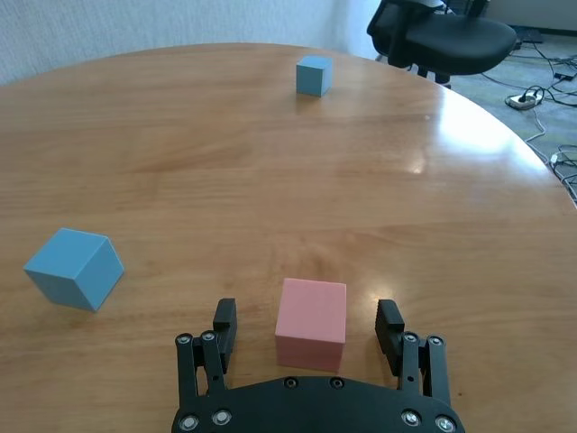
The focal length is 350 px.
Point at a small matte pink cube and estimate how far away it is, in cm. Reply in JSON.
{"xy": [309, 334], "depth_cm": 14.9}
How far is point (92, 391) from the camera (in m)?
0.163
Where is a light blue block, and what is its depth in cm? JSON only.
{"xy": [313, 68], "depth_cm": 36.1}
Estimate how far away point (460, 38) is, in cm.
146.1
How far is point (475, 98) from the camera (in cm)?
201.7
